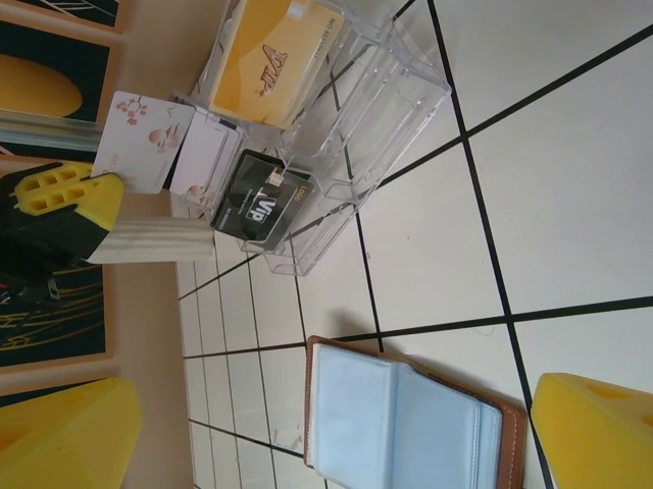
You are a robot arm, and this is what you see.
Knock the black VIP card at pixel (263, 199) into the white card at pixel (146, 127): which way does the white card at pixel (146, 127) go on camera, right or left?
Left.
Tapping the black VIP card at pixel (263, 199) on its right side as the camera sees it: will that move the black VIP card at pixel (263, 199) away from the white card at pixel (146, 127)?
No.
